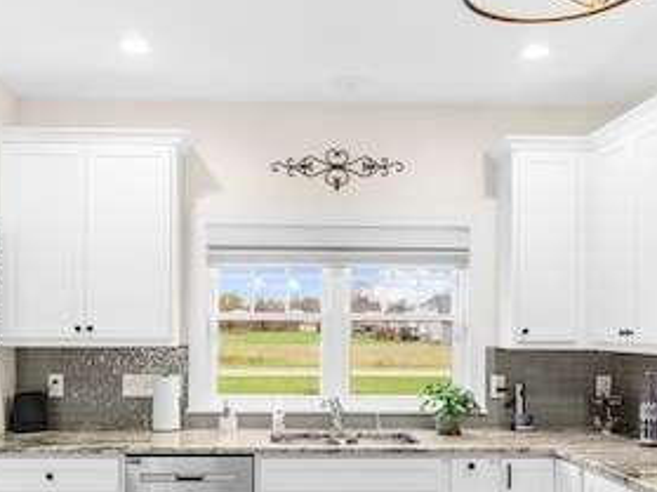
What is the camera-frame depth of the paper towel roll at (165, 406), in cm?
409.0
